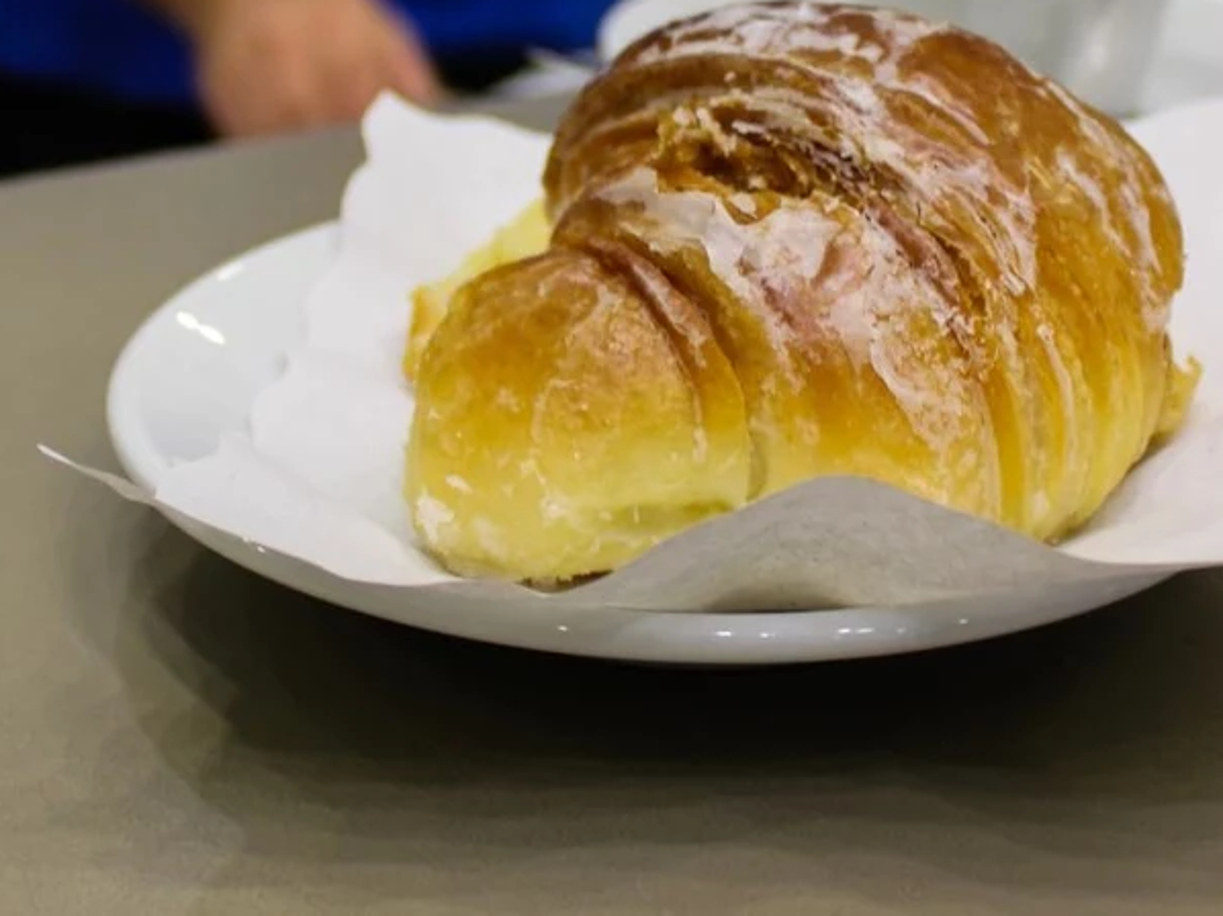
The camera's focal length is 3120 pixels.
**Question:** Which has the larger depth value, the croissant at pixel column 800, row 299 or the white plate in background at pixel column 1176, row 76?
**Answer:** The white plate in background

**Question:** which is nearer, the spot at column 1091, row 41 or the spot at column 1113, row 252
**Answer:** The spot at column 1113, row 252

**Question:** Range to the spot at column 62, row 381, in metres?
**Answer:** Approximately 0.504 m

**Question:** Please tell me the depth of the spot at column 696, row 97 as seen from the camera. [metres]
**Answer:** Approximately 0.443 m

